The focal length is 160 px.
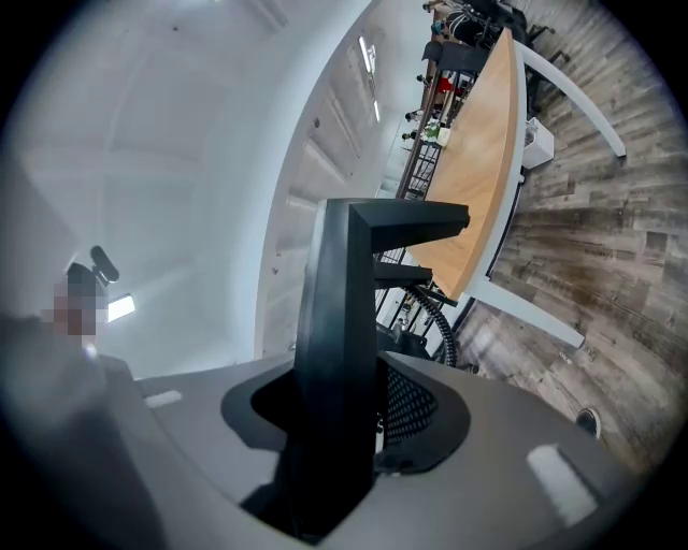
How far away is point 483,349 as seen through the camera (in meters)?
0.894

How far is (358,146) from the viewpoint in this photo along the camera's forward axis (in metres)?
5.521

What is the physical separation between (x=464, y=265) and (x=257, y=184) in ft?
6.802

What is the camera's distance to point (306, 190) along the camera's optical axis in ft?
14.480

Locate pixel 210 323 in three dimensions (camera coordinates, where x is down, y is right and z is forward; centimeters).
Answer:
(82.0, -219.4, 210.5)

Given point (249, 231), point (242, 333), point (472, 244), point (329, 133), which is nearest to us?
point (472, 244)

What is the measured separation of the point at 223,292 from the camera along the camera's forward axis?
6.924ft

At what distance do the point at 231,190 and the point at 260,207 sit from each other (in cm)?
58.0

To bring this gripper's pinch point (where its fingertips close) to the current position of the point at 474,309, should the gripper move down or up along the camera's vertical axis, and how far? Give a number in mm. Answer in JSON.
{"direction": "down", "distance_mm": 269}

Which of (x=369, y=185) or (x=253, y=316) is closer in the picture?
(x=253, y=316)

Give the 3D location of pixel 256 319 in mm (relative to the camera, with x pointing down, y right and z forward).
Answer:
(658, -1270, 2081)

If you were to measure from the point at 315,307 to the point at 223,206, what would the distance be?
8.125 ft

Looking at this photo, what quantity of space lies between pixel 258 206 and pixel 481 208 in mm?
1982

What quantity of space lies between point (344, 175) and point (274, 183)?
554.0 centimetres

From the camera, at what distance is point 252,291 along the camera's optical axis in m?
1.948

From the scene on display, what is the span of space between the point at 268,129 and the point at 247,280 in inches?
74.56

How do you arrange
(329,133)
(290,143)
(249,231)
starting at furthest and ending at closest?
1. (329,133)
2. (249,231)
3. (290,143)

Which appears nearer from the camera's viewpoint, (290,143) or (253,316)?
(290,143)

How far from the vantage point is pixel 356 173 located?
20.016ft

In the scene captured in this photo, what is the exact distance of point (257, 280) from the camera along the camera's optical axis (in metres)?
1.879

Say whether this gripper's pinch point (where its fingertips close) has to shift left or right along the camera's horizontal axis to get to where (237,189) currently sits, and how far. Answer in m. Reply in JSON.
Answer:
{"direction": "left", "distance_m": 1.357}

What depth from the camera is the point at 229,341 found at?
7.701ft

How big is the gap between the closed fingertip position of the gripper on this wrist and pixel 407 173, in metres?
1.504

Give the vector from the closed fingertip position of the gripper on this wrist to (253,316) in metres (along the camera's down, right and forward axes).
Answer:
(0.551, -1.291, 1.941)

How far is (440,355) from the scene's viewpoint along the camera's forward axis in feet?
3.970

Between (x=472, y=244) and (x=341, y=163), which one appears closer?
(x=472, y=244)

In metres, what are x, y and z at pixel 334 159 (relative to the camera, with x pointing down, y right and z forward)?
(-3.984, -0.389, 4.982)
